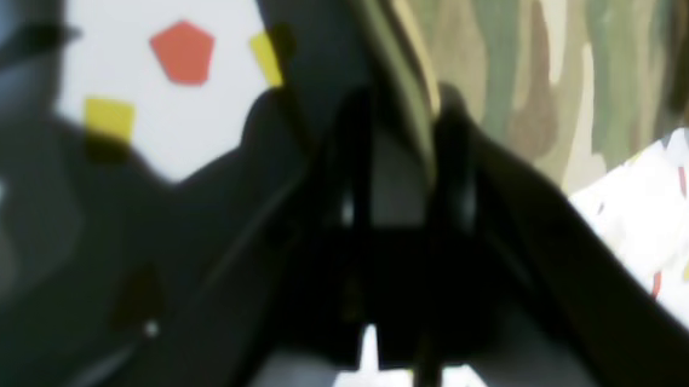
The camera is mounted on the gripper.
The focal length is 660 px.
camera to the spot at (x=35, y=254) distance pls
106 mm.
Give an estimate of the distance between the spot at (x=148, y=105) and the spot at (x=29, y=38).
18 mm.
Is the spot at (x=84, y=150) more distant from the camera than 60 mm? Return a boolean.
True
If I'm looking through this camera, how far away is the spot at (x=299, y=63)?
109 mm.
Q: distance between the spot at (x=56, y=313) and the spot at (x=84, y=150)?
25 mm.
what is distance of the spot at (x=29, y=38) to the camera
96 mm.
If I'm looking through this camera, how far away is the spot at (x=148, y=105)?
98 mm.
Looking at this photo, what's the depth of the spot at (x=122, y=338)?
107 mm.
